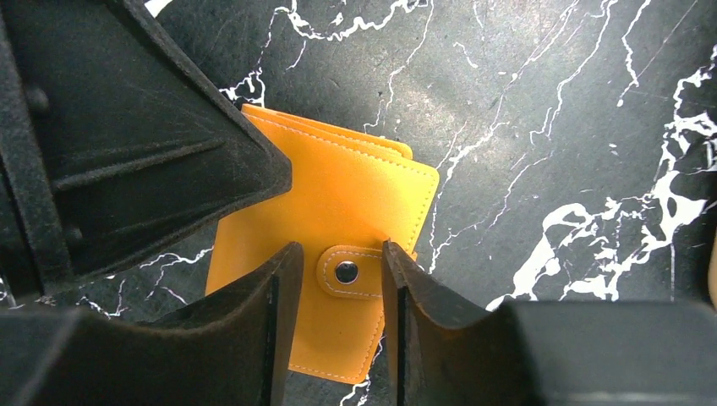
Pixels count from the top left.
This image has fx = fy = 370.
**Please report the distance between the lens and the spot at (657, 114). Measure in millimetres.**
Looks like 155 mm.

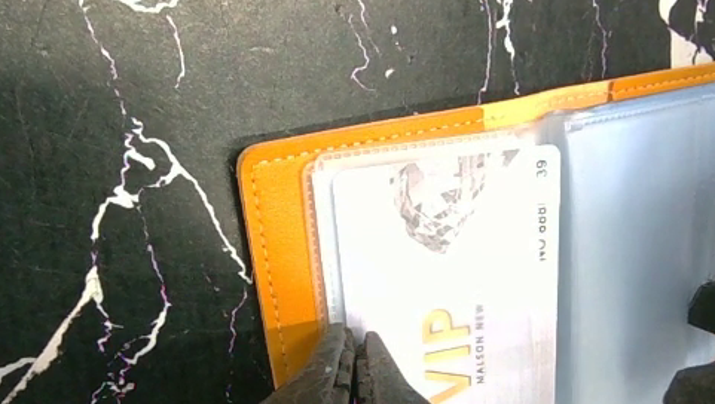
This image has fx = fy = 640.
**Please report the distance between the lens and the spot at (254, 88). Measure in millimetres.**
Looks like 136 mm.

